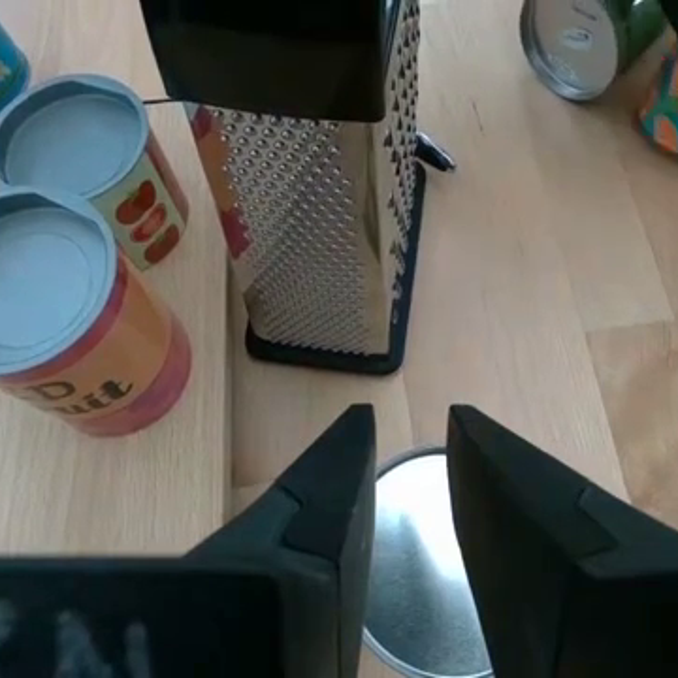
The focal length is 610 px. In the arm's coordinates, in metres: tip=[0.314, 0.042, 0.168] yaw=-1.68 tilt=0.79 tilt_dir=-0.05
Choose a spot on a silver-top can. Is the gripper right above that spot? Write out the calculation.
Silver-top can: pixel (420, 567)
Going straight down, the gripper lands at: (411, 510)
Offset right in the picture ≈ 0.002 m
Offset up in the picture ≈ -0.017 m
Picture right, in the arm's axes = (cos(yaw), sin(yaw)) = (cos(-1.68), sin(-1.68)) = (-0.109, -0.994)
Picture up, in the arm's axes = (-sin(yaw), cos(yaw)) = (0.994, -0.109)
Move = offset right × picture right + offset up × picture up = 0.002 × (-0.109, -0.994) + (-0.017) × (0.994, -0.109) = (-0.017, 0.000) m
Target = tip + move = (0.314, 0.042) + (-0.017, 0.000) = (0.297, 0.042) m
Length of the move = √((-0.017)² + 0.000²) = 0.017 m
Lined up (within 0.02 m)? 0.017 < 0.02, so yes
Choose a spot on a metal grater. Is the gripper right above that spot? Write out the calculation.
Metal grater: pixel (324, 209)
Going straight down, the gripper lands at: (411, 510)
Offset right in the picture ≈ -0.024 m
Offset up in the picture ≈ 0.085 m
Picture right, in the arm's axes = (cos(yaw), sin(yaw)) = (cos(-1.68), sin(-1.68)) = (-0.109, -0.994)
Picture up, in the arm's axes = (-sin(yaw), cos(yaw)) = (0.994, -0.109)
Move = offset right × picture right + offset up × picture up = -0.024 × (-0.109, -0.994) + 0.085 × (0.994, -0.109) = (0.087, 0.015) m
Target = tip + move = (0.314, 0.042) + (0.087, 0.015) = (0.401, 0.057) m
Length of the move = √(0.087² + 0.015²) = 0.088 m
Lined up (within 0.02 m)? 0.088 ≥ 0.02, so no
